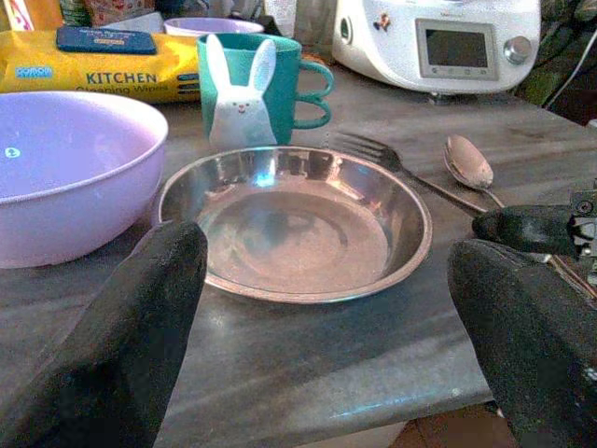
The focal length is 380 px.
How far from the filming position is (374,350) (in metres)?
0.178

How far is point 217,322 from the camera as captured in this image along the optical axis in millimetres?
182

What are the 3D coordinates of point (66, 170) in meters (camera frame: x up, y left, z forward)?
(0.032, 0.151, 0.237)

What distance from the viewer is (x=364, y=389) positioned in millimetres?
161

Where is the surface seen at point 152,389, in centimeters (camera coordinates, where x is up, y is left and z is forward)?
(-3.0, 2.7, 6.7)

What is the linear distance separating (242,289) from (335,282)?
0.216 feet

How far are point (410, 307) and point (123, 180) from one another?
159mm

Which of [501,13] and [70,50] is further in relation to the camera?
[501,13]

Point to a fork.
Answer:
(373, 155)

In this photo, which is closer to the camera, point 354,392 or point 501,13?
point 354,392

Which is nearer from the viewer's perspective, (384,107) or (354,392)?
(354,392)

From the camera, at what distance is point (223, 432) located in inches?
5.60

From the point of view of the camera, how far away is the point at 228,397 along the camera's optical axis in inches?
6.02

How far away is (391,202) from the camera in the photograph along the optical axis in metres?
0.255

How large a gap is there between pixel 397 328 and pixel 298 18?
64.3 cm

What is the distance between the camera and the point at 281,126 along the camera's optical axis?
30.1 cm

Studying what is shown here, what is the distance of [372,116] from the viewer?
0.455m

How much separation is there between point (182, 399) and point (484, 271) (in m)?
0.127
